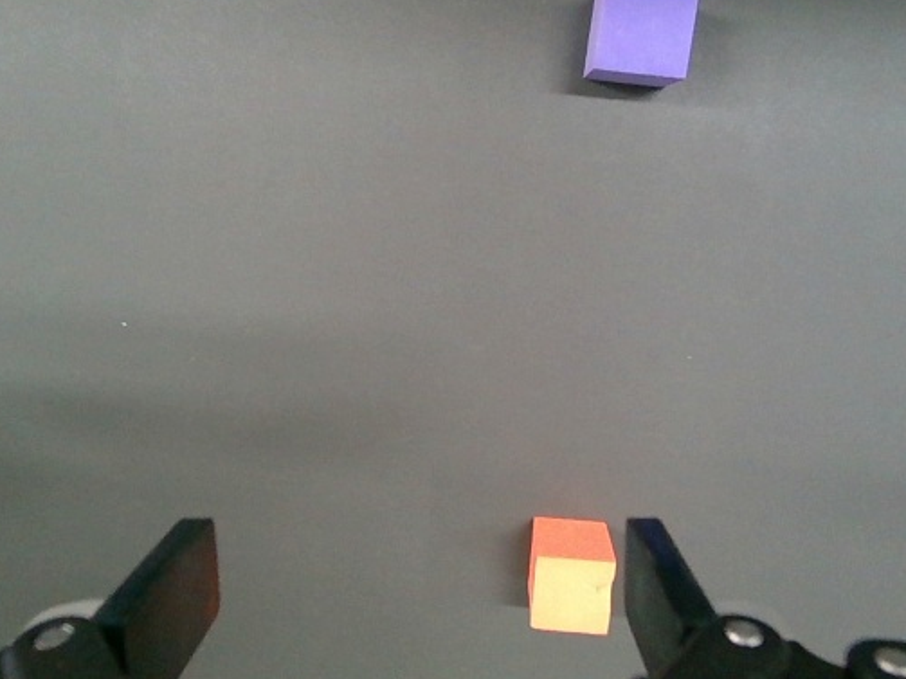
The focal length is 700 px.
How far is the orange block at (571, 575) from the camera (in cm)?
53.9
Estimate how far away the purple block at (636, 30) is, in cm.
45.5
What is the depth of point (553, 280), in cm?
55.2
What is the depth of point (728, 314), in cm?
54.8
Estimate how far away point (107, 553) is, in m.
0.625
